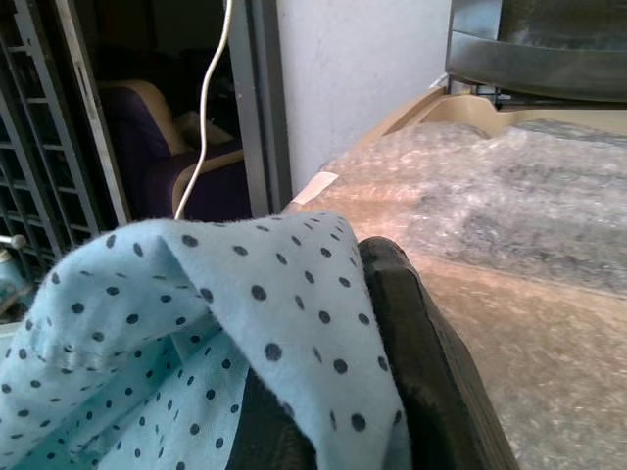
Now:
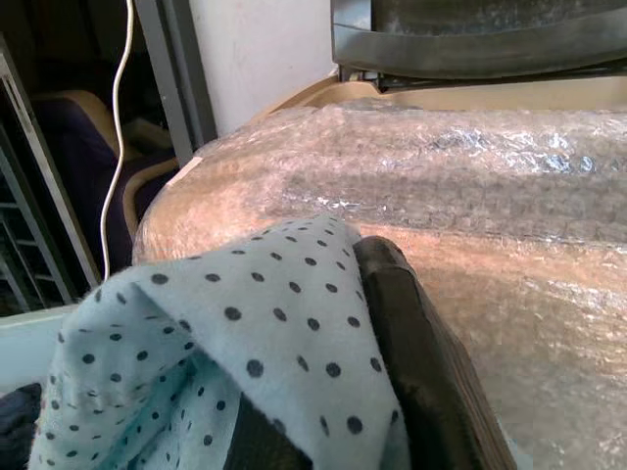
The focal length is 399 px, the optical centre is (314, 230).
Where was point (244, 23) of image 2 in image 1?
[333, 23]
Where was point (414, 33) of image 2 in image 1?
[548, 46]
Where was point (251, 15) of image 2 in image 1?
[341, 15]
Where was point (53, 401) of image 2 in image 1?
on the gripper
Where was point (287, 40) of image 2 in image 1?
[378, 44]
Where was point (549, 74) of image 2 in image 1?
out of view
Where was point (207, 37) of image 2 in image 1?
[290, 36]
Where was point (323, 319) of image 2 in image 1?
moved
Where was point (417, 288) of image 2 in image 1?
on the gripper
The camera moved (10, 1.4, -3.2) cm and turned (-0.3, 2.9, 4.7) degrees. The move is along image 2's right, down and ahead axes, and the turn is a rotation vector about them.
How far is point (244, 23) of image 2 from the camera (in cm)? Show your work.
In image 1: (333, 23)
Lens distortion: small
Without the rotation = (333, 23) rotated by (0.3, -2.9, -4.7) degrees = (296, 20)
Parallax in x = 296 − 244 = 52 px
Pixels from centre = 296 − 314 = -18 px
Depth = (focal length × move right − pixels from centre × move ahead) ÷ parallax = (399 × 10 − (-18) × (-3.2)) ÷ 52 = (3990 − 57.6) ÷ 52 = 3932.4 ÷ 52 = 75.6 cm
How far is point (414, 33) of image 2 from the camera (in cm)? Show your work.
In image 1: (548, 46)
Lens distortion: small
Without the rotation = (548, 46) rotated by (0.3, -2.9, -4.7) degrees = (507, 31)
Parallax in x = 507 − 414 = 93 px
Pixels from centre = 507 − 314 = 193 px
Depth = (focal length × move right − pixels from centre × move ahead) ÷ parallax = (399 × 10 − 193 × (-3.2)) ÷ 93 = (3990 − (-617.6)) ÷ 93 = 4607.6 ÷ 93 = 49.5 cm
